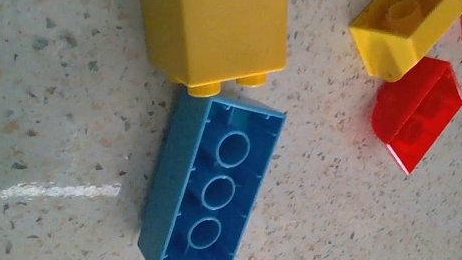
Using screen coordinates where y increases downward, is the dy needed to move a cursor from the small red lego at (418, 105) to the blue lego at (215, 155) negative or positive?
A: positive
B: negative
A: positive
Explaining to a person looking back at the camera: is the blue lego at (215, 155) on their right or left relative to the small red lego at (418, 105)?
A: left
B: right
B: right
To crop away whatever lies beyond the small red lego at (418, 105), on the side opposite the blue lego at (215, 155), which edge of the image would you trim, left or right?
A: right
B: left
A: right
